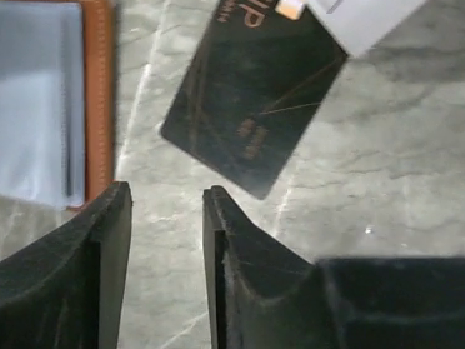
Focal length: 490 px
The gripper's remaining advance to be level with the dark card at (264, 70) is 58 millimetres.
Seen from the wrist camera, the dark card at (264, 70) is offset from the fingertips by 33 millimetres to the right.
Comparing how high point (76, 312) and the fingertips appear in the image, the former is lower.
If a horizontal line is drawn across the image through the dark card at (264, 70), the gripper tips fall below it.
